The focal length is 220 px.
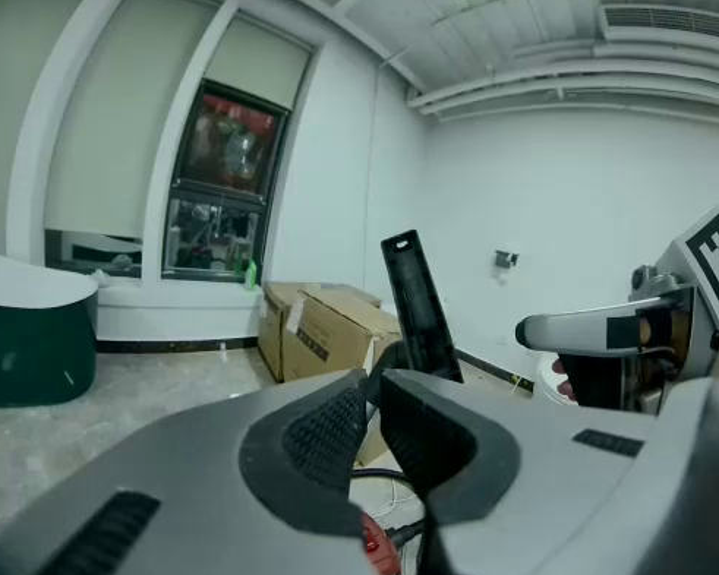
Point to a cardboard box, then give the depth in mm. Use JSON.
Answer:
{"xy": [317, 331], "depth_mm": 884}

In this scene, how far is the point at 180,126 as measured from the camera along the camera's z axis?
0.962 m

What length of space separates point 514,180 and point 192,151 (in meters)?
2.578

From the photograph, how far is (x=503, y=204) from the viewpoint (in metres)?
1.646

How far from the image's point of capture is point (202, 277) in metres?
1.500

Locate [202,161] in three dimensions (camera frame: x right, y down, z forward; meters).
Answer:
(-1.121, -0.851, 1.230)

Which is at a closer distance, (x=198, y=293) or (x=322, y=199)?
(x=198, y=293)

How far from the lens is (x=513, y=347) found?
1.638 metres

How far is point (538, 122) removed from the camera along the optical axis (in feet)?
4.284

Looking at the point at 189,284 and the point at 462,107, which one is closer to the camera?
the point at 189,284

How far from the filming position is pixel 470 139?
179.6 cm

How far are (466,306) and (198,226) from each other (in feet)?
7.618

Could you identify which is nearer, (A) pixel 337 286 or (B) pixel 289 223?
(B) pixel 289 223

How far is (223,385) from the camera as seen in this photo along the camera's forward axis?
1146 millimetres

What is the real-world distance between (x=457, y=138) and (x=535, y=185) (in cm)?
97.8

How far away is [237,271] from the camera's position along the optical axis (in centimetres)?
166.3

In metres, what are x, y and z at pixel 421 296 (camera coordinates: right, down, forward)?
(0.062, 0.010, 0.219)

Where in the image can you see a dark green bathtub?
(2, 331)

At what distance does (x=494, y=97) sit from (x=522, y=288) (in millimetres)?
1944
